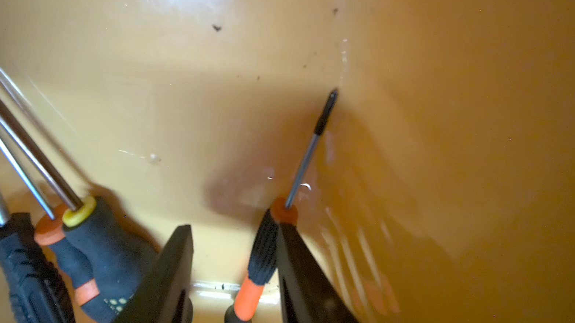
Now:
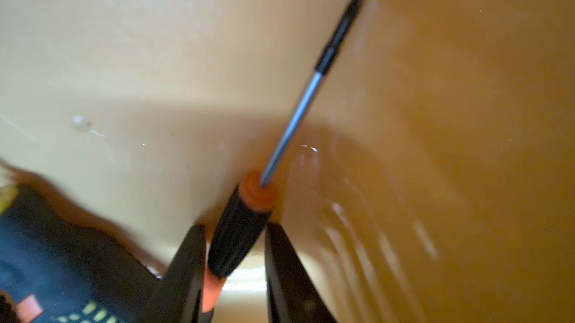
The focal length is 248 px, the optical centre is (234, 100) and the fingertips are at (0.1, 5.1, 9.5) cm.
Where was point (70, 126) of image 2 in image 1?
[146, 159]
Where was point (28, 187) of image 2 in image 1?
[102, 199]
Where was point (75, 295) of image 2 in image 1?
[126, 284]
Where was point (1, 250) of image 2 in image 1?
[84, 243]
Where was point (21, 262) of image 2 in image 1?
[93, 254]
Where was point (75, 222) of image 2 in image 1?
[127, 229]
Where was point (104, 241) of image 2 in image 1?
[146, 246]
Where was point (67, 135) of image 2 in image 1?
[141, 165]
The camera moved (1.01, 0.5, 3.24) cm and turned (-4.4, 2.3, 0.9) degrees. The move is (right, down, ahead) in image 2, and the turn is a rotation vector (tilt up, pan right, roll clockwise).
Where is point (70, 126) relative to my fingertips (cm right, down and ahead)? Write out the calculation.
In image 1: (146, 159)
Lens distortion: small
Corrected for the turn = (146, 159) rotated by (4.4, -2.3, -0.9) degrees = (137, 141)
Shift in x = 137 - 70 = 67 px
Pixels from centre = 137 - 234 = -97 px
Depth = (focal length * move right - pixels from centre * move ahead) / shift = (248 * 1.01 - (-97) * 3.24) / 67 = (250.48 - (-314.28)) / 67 = 564.76 / 67 = 8.4 cm
Right of the camera = (x - centre x) * depth / focal length = (70 - 234) * 8.4 / 248 = -5.6 cm
Down from the camera = (y - centre y) * depth / focal length = (126 - 100) * 8.4 / 248 = 0.9 cm
From the fingertips = (right, down, depth) - fingertips = (-5.6, 0.9, 8.4) - (0.1, 5.1, 9.5) = (-5.7, -4.2, -1.1) cm
If I closed now, would that point be between the fingertips? no
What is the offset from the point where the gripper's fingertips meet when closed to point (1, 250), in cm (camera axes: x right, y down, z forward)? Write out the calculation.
In image 1: (84, 243)
Lens distortion: small
Corrected for the turn = (84, 243) rotated by (4.4, -2.3, -0.9) degrees = (79, 224)
Shift in x = 79 - 1 = 78 px
Pixels from centre = 79 - 234 = -155 px
Depth = (focal length * move right - pixels from centre * move ahead) / shift = (248 * 1.01 - (-155) * 3.24) / 78 = (250.48 - (-502.2)) / 78 = 752.68 / 78 = 9.6 cm
Right of the camera ≈ -9.1 cm
Down from the camera ≈ 5.5 cm
From the fingertips = (right, down, depth) - fingertips = (-9.1, 5.5, 9.6) - (0.1, 5.1, 9.5) = (-9.2, 0.4, 0.1) cm
If I closed now, would that point be between the fingertips? no
